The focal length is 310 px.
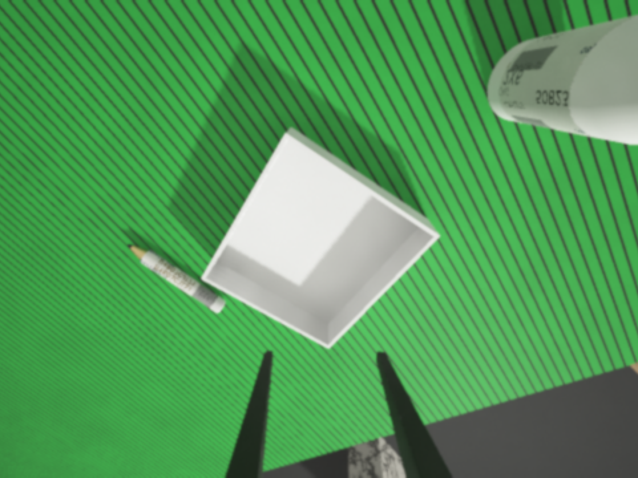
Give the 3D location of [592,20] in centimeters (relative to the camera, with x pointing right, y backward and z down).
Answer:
(15.0, -18.2, -12.1)

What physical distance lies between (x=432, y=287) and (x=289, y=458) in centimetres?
30.5

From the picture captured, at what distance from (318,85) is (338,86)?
0.013 metres

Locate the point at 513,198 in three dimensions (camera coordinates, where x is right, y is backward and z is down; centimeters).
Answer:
(13.7, -22.9, -2.9)

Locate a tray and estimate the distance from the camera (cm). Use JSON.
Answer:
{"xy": [317, 242], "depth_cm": 24.6}

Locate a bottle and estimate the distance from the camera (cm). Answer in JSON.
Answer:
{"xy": [620, 77], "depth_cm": 11.3}

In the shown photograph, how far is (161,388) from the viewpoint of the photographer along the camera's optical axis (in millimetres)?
341

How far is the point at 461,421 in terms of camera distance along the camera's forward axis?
5.368 feet

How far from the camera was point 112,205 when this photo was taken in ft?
0.785

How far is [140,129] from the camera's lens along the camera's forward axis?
0.696ft

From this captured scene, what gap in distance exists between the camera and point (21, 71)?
0.196 meters

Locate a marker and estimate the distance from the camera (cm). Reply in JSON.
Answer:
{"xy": [178, 278], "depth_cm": 25.6}

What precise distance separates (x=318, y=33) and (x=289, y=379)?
30.9 centimetres

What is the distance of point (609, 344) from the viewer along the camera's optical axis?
0.286 meters

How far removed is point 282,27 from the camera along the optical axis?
0.184 meters

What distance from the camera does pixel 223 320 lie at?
291 mm

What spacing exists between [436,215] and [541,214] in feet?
0.238
